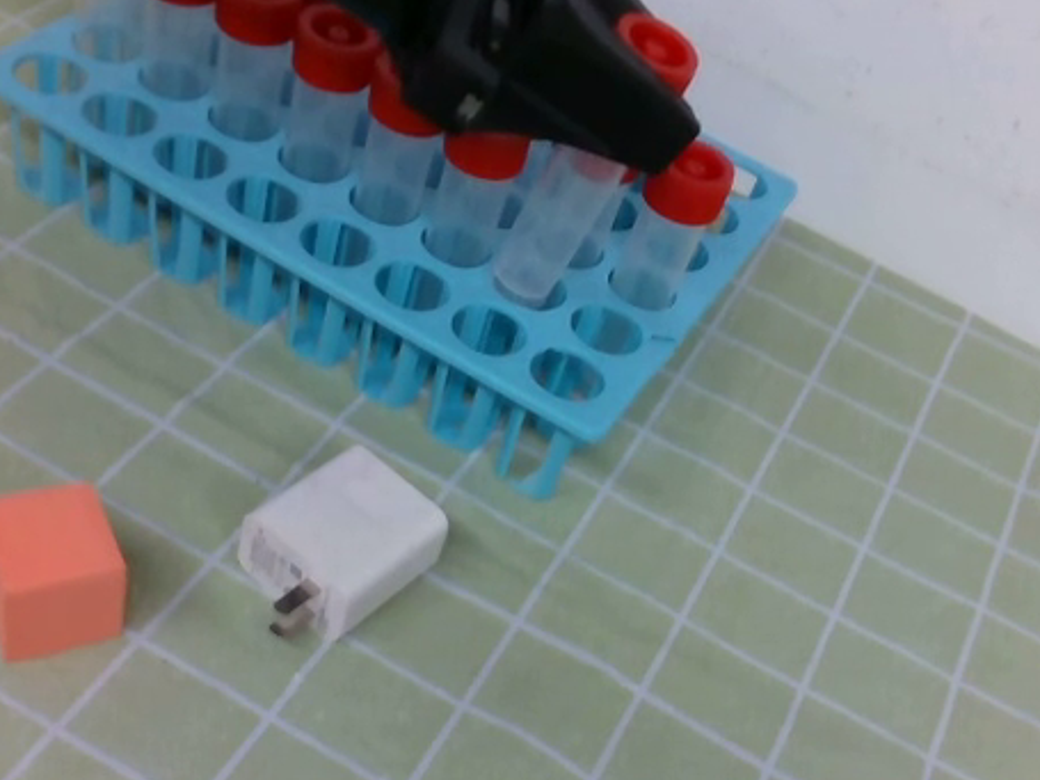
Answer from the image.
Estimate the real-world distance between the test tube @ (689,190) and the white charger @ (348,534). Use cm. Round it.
about 16 cm
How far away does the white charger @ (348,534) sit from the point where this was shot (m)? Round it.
about 0.44 m
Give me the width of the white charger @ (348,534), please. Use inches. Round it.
about 2 in
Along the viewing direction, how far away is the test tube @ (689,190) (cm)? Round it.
about 47 cm
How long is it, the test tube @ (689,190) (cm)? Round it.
about 6 cm
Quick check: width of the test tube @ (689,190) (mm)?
about 22 mm
